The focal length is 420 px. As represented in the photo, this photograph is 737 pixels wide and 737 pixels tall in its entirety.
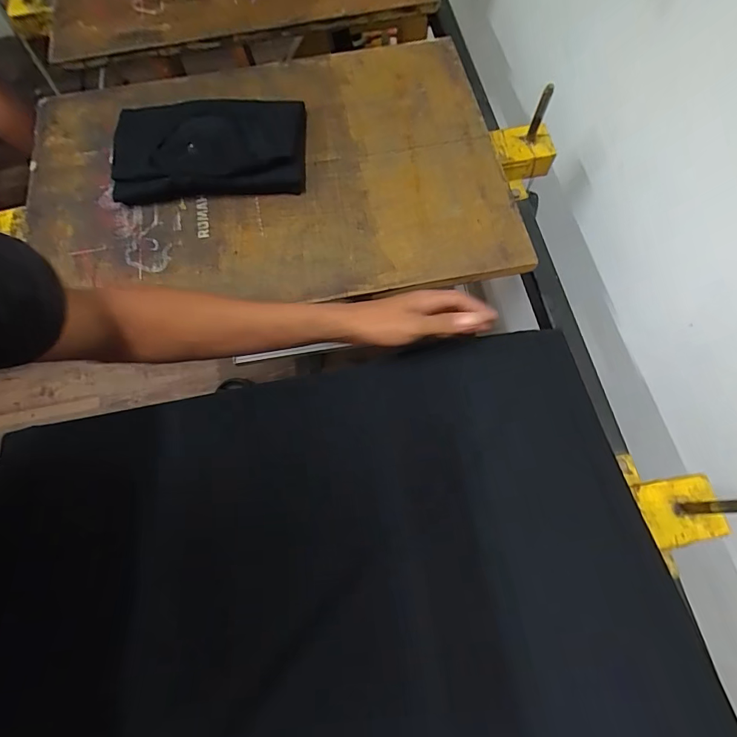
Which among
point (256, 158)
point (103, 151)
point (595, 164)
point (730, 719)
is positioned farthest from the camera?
point (595, 164)

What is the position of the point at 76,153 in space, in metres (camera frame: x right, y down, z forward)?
(-0.388, -0.285, 0.553)

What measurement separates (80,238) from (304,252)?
0.28m

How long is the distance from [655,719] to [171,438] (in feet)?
1.59

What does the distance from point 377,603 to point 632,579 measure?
233 mm

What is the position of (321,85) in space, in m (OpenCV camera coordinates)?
(-0.068, -0.412, 0.607)

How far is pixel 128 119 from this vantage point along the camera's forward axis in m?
0.56

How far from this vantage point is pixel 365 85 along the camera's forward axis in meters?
0.61

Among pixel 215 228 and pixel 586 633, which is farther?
pixel 215 228

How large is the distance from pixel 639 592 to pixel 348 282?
0.41 m

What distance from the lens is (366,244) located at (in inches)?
19.47

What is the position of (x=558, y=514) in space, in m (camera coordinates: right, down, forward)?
(0.181, 0.139, 0.397)

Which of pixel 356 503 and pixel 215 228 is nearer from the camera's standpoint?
pixel 356 503

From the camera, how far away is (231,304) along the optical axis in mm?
394

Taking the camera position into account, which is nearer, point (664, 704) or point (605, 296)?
point (664, 704)

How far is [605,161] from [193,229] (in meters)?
0.62

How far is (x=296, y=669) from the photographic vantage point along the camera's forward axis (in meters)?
0.39

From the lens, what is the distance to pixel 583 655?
361mm

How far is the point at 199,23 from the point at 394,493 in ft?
2.38

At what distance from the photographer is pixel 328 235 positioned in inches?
19.72

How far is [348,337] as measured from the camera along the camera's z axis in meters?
0.41

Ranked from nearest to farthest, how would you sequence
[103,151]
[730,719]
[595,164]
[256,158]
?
[730,719] < [256,158] < [103,151] < [595,164]

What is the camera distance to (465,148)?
556 millimetres
